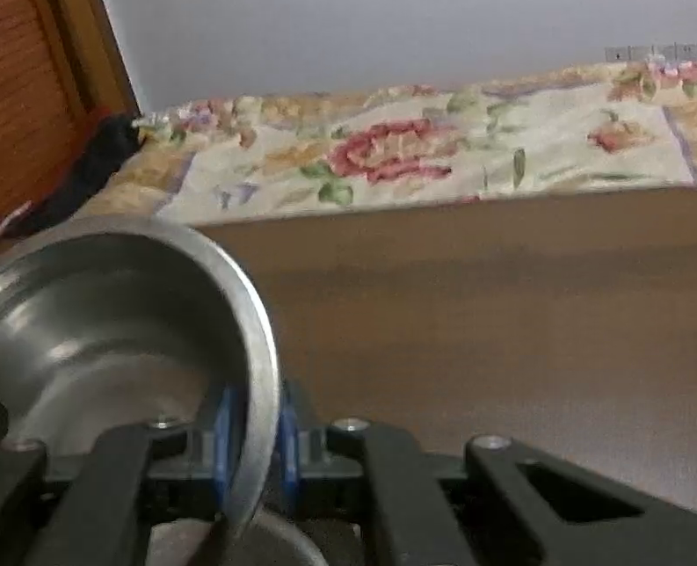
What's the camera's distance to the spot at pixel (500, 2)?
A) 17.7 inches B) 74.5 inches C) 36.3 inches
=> B
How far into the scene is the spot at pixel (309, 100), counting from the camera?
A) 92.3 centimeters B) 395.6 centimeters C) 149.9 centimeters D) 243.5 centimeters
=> C
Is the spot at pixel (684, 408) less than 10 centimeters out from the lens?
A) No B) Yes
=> A
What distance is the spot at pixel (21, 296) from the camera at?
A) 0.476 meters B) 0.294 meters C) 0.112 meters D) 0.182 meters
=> D
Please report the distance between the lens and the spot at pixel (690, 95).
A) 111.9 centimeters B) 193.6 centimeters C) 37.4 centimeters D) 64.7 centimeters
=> A
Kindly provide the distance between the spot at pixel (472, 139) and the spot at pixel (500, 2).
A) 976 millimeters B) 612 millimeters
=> A
